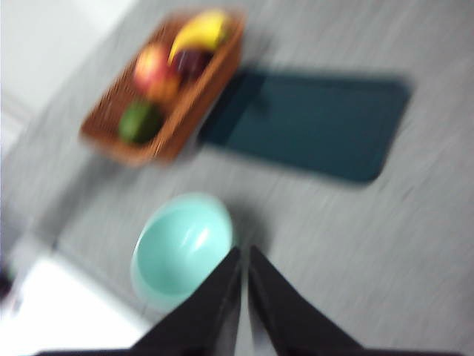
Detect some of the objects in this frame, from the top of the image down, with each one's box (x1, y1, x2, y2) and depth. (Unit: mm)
1. yellow banana: [168, 10, 230, 64]; 476 mm
2. brown basket: [81, 11, 244, 165]; 463 mm
3. red apple: [133, 44, 172, 94]; 526 mm
4. dark purple fruit: [171, 49, 213, 82]; 522 mm
5. dark green tray: [199, 69, 410, 182]; 414 mm
6. green avocado: [118, 101, 163, 143]; 508 mm
7. mint green bowl: [131, 193, 233, 312]; 415 mm

